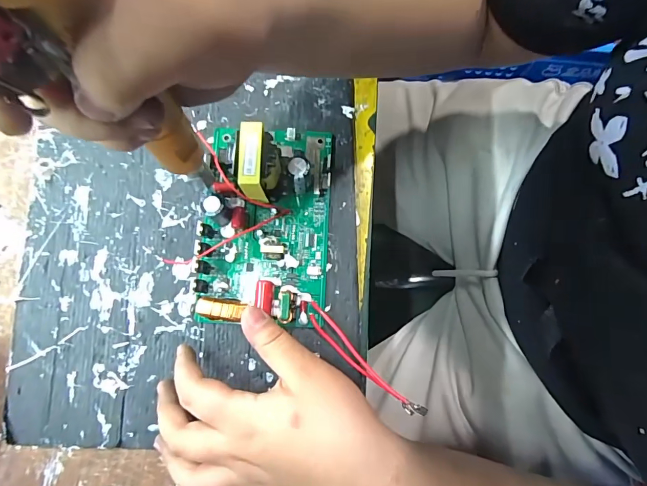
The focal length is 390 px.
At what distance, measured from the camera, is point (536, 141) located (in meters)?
0.408

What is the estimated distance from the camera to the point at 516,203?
403mm

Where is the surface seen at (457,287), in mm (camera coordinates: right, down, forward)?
(160, 53, 459)

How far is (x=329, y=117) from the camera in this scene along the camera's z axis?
0.314 m

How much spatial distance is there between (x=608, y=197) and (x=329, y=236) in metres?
0.185

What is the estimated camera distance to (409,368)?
0.460 m

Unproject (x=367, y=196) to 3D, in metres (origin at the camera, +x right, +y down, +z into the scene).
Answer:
(0.035, -0.037, 0.305)

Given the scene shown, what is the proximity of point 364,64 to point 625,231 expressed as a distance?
0.612 feet

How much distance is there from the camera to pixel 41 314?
286mm

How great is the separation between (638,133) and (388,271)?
0.827m

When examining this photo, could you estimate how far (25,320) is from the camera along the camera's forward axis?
0.285 metres

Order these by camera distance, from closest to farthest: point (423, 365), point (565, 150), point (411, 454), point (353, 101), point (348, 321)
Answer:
point (411, 454) → point (348, 321) → point (353, 101) → point (565, 150) → point (423, 365)

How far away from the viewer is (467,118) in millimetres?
439

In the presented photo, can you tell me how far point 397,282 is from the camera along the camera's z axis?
0.943 metres

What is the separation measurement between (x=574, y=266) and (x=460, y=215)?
0.174 metres

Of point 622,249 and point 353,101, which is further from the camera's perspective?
point 353,101

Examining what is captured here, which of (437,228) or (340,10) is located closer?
(340,10)

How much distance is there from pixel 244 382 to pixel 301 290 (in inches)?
3.00

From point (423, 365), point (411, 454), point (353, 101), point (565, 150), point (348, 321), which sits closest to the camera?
point (411, 454)

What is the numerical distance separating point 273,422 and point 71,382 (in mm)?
162

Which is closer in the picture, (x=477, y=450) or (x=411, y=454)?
(x=411, y=454)

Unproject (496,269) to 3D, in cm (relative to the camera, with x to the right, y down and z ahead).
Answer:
(18.3, 2.8, 40.7)

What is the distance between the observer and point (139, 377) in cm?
27.7
